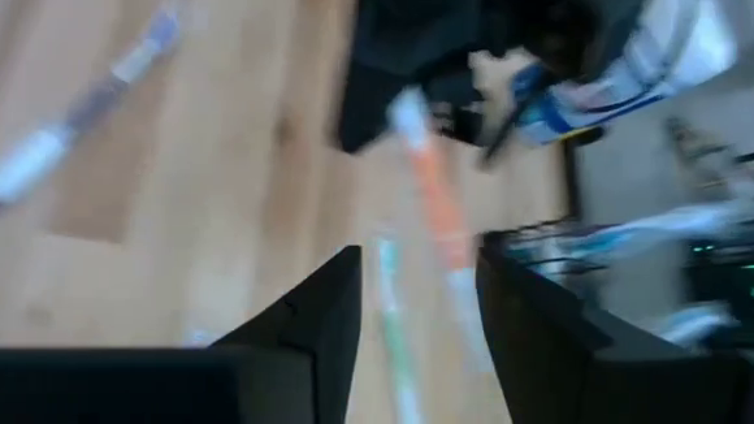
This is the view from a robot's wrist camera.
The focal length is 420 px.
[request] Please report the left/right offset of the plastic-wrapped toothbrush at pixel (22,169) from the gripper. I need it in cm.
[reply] With respect to the gripper tips, the lateral displacement of the plastic-wrapped toothbrush at pixel (22,169) is 23.2 cm to the left.
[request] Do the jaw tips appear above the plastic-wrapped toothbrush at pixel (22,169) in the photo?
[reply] No.
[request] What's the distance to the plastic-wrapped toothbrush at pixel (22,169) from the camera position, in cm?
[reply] The camera sees the plastic-wrapped toothbrush at pixel (22,169) at a depth of 25.8 cm.
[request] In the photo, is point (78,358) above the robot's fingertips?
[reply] No.
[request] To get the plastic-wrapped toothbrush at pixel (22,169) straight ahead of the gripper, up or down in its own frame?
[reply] To aim directly at the plastic-wrapped toothbrush at pixel (22,169), the end effector must shift, in its own frame, down.
